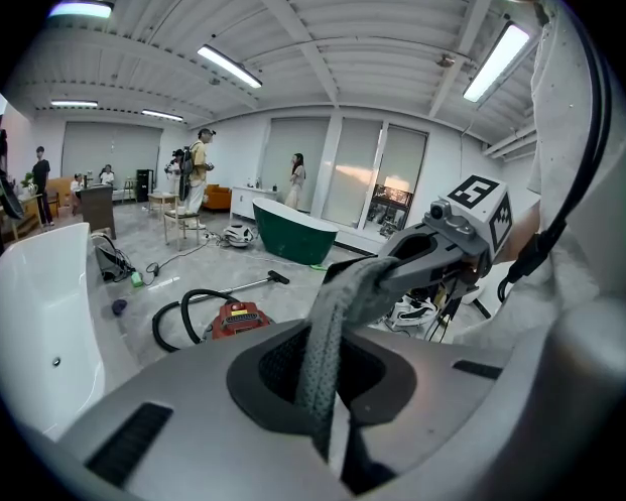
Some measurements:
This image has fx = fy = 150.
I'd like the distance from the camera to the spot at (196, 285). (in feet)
3.7 ft.
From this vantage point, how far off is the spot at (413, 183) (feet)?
8.0 ft.
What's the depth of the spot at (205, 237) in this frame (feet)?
6.7 ft.
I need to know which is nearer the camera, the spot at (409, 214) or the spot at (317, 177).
The spot at (409, 214).
